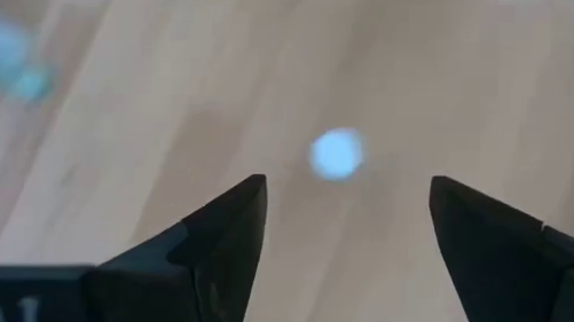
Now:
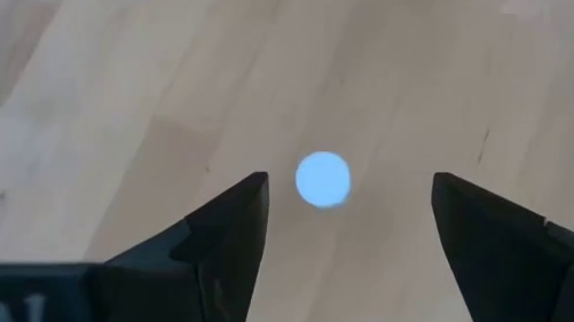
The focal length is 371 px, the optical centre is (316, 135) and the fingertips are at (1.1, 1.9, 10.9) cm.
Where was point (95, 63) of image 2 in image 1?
[138, 64]
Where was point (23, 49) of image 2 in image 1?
[76, 56]
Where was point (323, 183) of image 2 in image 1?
[337, 158]
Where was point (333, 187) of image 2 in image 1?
[345, 162]
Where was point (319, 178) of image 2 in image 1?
[334, 153]
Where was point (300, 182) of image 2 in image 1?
[317, 159]
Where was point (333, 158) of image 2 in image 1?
[347, 135]
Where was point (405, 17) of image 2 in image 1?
[408, 12]
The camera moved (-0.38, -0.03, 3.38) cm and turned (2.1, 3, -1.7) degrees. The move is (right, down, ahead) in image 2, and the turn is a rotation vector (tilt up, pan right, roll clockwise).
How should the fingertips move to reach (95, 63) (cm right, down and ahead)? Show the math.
Same point in image 1: (138, 64)
Lens distortion: small
Without the rotation = (138, 64) rotated by (-2.1, -3, 1.7) degrees = (117, 71)
Parallax in x = 117 - 95 = 22 px
Pixels from centre = 117 - 316 = -199 px
Depth = (focal length * move right - pixels from centre * move ahead) / parallax = (371 * (-0.38) - (-199) * 3.38) / 22 = (-140.98 - (-672.62)) / 22 = 531.64 / 22 = 24.2 cm
Right of the camera ~ -14.6 cm
Down from the camera ~ -4.8 cm
Offset = (right, down, depth) - fingertips = (-14.6, -4.8, 24.2) - (1.1, 1.9, 10.9) = (-15.7, -6.7, 13.3) cm
Between the fingers? no
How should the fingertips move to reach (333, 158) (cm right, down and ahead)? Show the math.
Same point in image 1: (347, 135)
Lens distortion: small
Without the rotation = (347, 135) rotated by (-2.1, -3, 1.7) degrees = (327, 149)
Parallax in y = 149 - 158 = -9 px, too small to triangulate
Depth by eye ~ 17.9 cm
Right of the camera = (x - centre x) * depth / focal length = (333 - 316) * 17.9 / 371 = 0.8 cm
Down from the camera = (y - centre y) * depth / focal length = (158 - 135) * 17.9 / 371 = 1.1 cm
Offset = (right, down, depth) - fingertips = (0.8, 1.1, 17.9) - (1.1, 1.9, 10.9) = (-0.3, -0.8, 7.0) cm
Between the fingers? no
